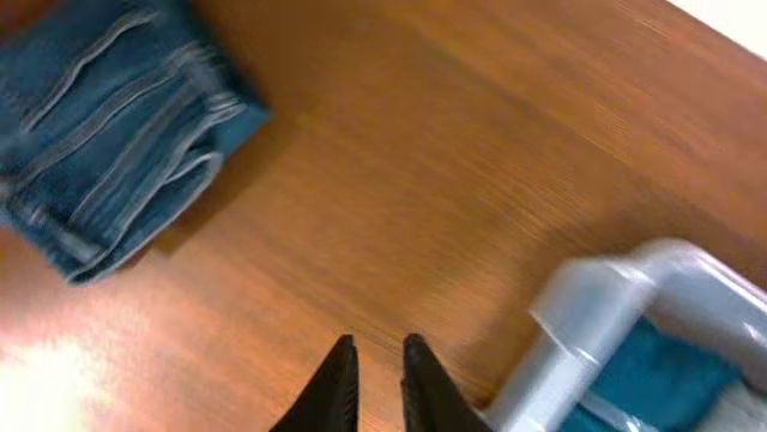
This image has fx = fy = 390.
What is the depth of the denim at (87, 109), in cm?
32.0
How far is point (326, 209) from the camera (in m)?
0.367
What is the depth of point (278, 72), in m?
0.368
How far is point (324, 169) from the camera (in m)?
0.367
